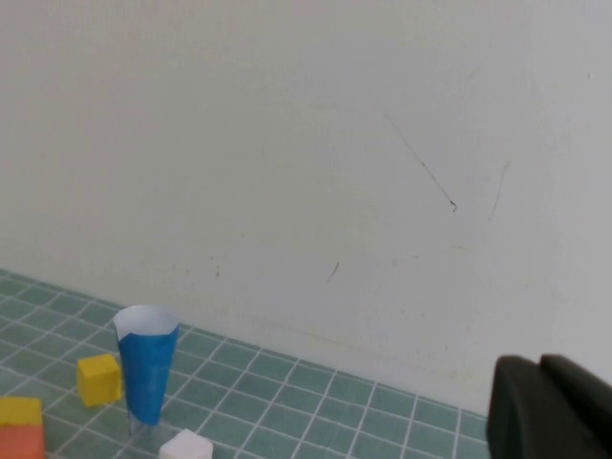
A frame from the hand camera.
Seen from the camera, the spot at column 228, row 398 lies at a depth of 23in.
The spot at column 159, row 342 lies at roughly 20in from the camera.
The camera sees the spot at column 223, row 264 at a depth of 27in.
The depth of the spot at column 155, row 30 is 24in.
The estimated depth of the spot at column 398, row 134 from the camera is 22in.
